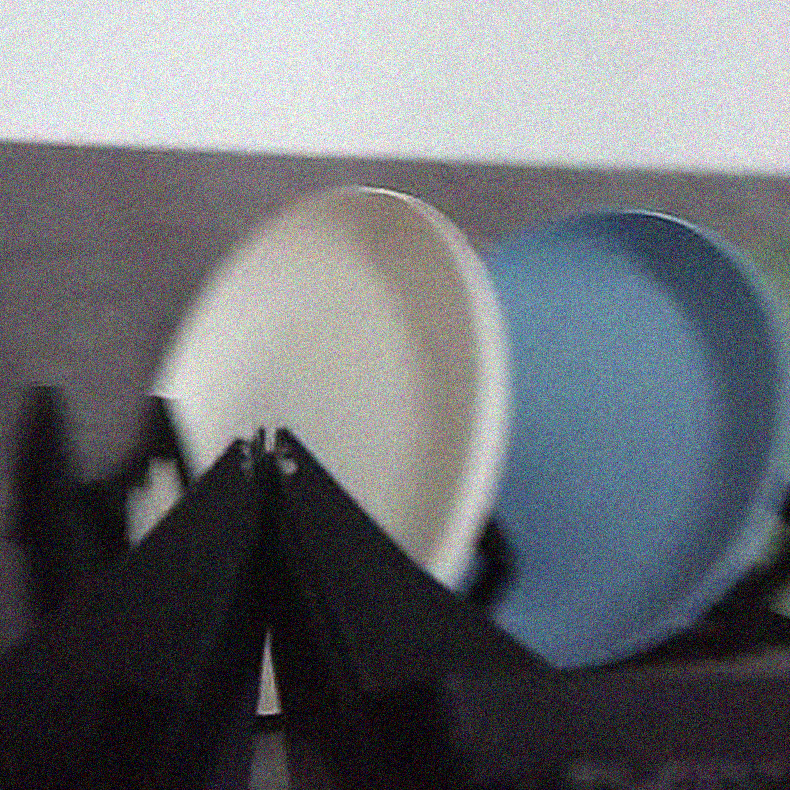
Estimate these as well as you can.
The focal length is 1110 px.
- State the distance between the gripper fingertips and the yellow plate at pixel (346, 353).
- ~32.1 centimetres.
